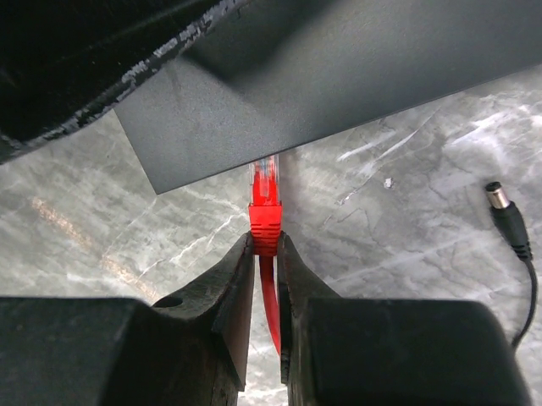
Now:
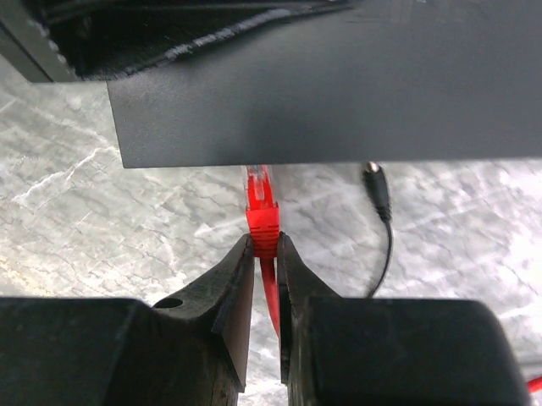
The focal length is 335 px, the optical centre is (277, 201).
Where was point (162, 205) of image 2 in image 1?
hidden
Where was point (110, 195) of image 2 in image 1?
hidden
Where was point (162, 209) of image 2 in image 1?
hidden
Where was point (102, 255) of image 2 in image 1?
hidden
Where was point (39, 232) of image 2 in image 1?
hidden
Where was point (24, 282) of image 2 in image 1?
hidden
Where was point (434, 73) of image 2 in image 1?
out of view
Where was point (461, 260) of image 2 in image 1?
out of view
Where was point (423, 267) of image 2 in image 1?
out of view
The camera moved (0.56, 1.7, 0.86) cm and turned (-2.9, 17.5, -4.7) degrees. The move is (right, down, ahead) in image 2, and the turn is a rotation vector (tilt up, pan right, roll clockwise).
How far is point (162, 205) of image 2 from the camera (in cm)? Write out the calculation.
In image 1: hidden, so can't triangulate
Depth by eye ≈ 14.7 cm
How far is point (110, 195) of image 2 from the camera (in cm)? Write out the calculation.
In image 1: hidden, so can't triangulate
Depth by eye ≈ 14.4 cm
